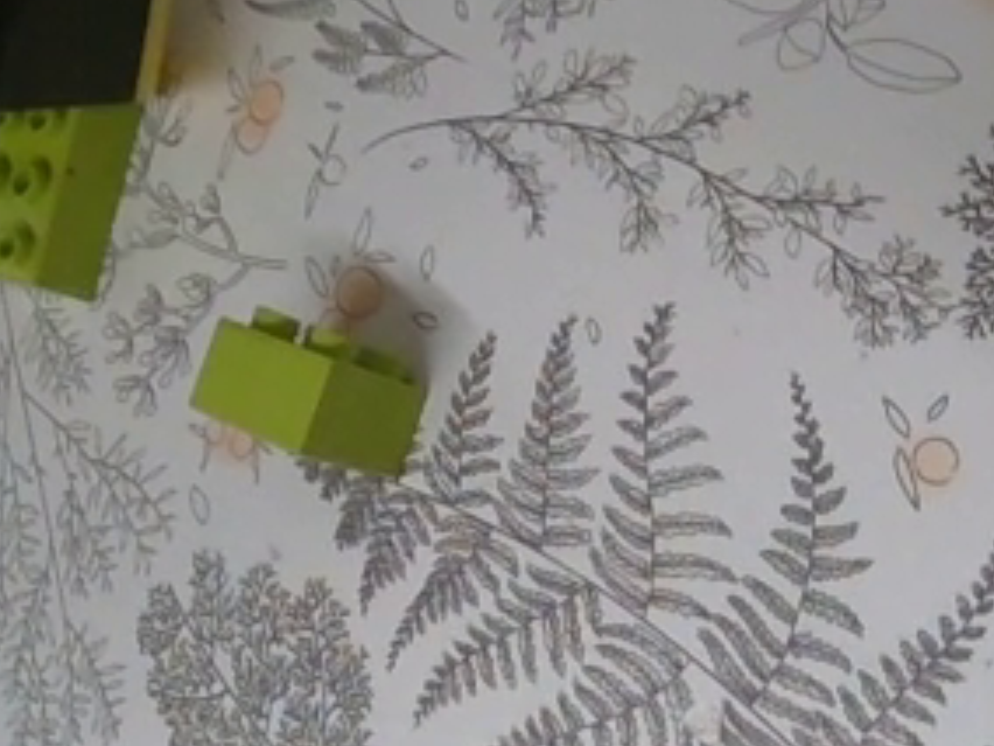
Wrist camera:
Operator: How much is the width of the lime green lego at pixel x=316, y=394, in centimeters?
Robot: 2.3 centimetres
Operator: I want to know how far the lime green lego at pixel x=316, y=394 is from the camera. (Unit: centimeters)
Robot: 25.2 centimetres
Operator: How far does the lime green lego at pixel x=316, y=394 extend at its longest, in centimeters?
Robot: 4.3 centimetres
